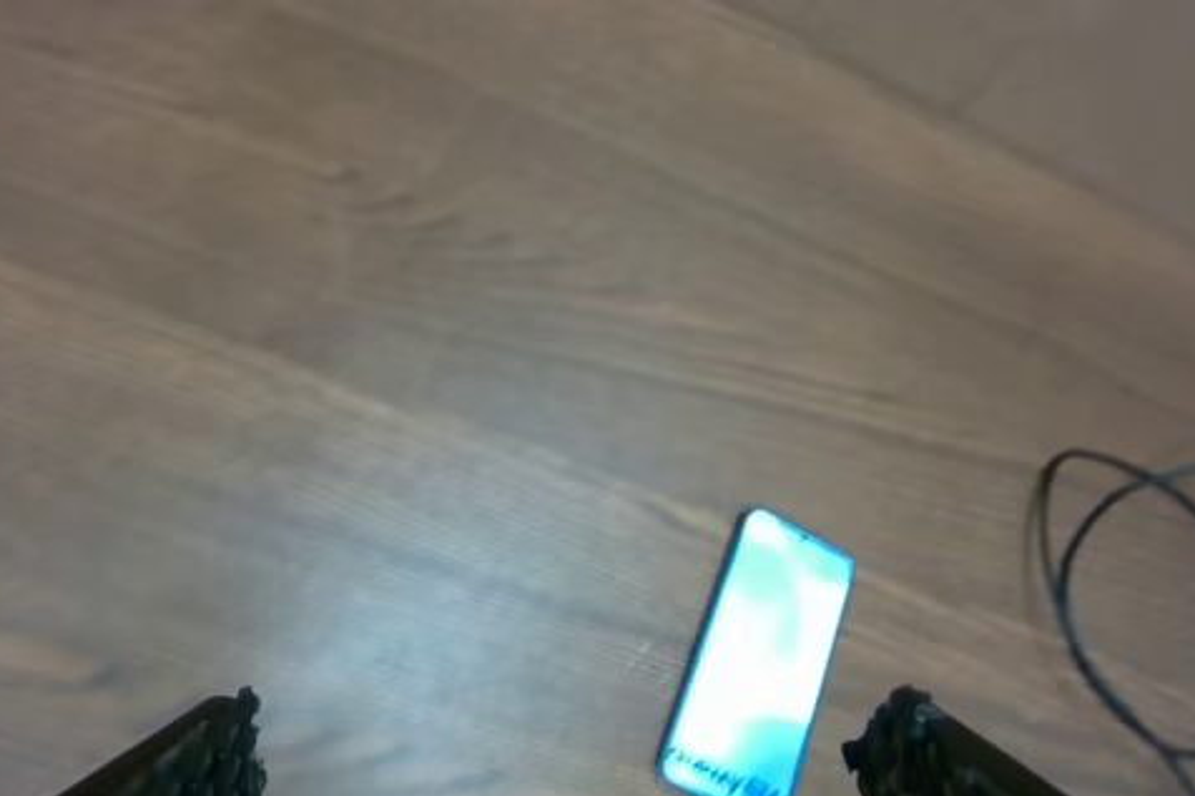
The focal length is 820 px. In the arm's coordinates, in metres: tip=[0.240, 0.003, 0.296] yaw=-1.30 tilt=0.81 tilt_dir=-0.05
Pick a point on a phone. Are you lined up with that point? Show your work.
Phone: pixel (739, 731)
Going straight down, the gripper lands at: (318, 710)
Error right in the image ≈ 0.215 m
Error up in the image ≈ -0.008 m
Image right, in the arm's axes = (cos(yaw), sin(yaw)) = (cos(-1.30), sin(-1.30)) = (0.267, -0.964)
Image up, in the arm's axes = (-sin(yaw), cos(yaw)) = (0.964, 0.267)
Move = error right * image right + error up * image up = 0.215 * (0.267, -0.964) + (-0.008) * (0.964, 0.267) = (0.050, -0.209) m
Goal = tip + move = (0.240, 0.003) + (0.050, -0.209) = (0.290, -0.206) m
Length of the move = sqrt(0.050^2 + (-0.209)^2) = 0.215 m
Lined up (within 0.02 m)? 0.215 >= 0.02, so no
